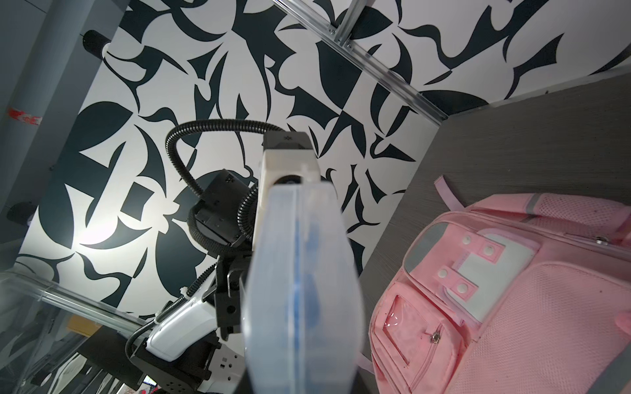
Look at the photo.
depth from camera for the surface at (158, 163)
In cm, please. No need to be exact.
66 cm
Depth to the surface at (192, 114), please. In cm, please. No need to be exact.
65 cm
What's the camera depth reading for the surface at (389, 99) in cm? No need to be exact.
72 cm
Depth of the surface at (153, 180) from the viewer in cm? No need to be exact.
66 cm
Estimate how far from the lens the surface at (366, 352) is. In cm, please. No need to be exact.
55 cm
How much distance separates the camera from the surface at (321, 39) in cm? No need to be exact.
67 cm
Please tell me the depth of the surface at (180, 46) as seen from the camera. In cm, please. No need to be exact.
63 cm
